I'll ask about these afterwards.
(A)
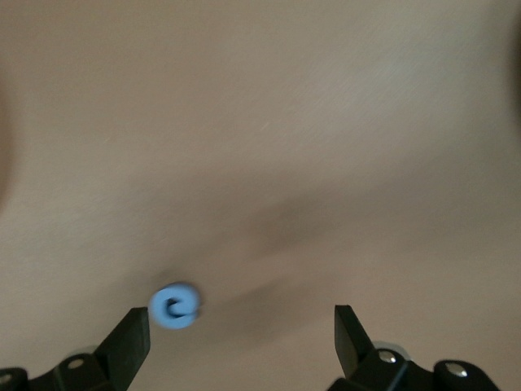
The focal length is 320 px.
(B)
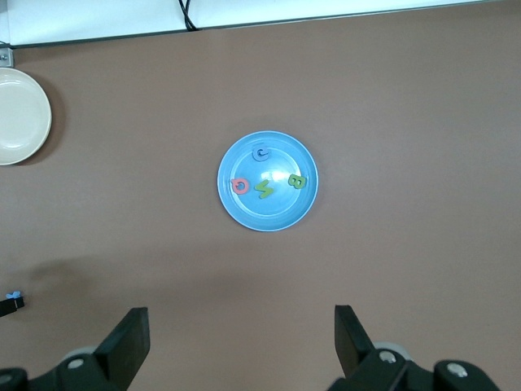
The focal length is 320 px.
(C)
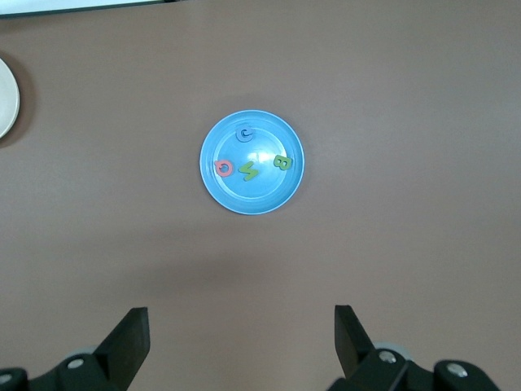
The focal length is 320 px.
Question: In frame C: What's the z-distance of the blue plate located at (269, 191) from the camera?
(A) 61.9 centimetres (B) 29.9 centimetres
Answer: (A)

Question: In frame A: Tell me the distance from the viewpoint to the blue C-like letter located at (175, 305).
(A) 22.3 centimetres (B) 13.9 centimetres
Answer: (A)

